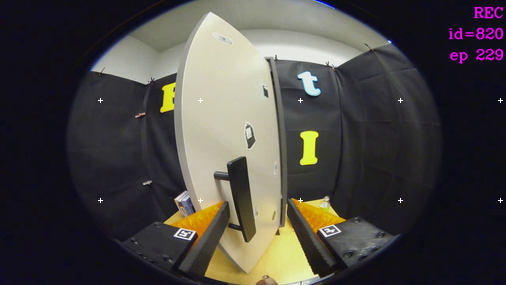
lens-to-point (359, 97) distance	71 centimetres
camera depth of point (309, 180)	106 centimetres
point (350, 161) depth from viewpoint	89 centimetres
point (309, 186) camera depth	107 centimetres
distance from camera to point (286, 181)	45 centimetres
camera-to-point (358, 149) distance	80 centimetres
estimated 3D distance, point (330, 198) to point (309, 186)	34 centimetres
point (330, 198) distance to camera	109 centimetres
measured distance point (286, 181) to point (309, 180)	74 centimetres
